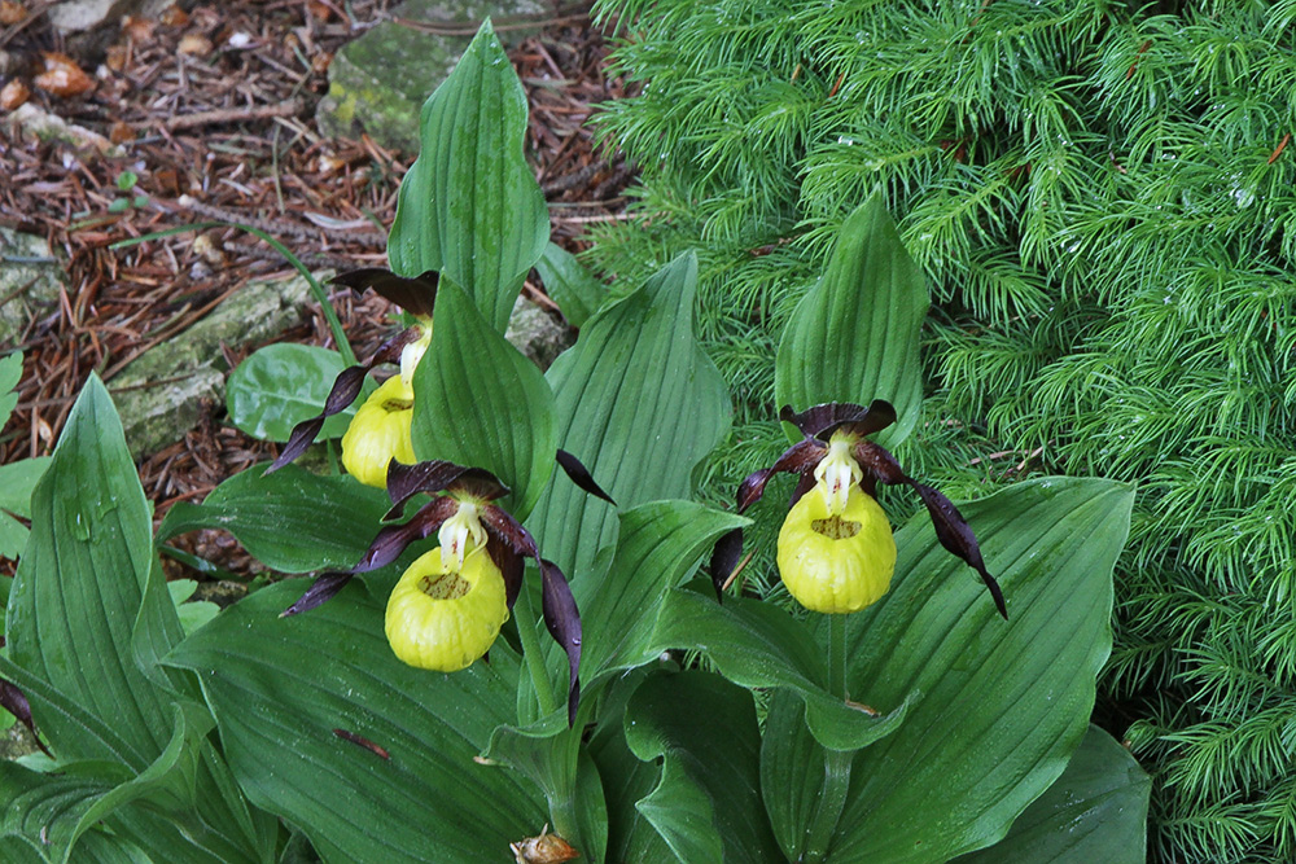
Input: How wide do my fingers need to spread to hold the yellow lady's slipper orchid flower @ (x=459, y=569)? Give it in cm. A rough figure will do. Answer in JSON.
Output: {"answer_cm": 6}
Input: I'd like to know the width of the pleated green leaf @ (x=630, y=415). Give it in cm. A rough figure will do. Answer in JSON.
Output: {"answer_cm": 5}
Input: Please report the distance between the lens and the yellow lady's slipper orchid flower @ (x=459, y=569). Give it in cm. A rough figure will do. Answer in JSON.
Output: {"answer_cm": 36}
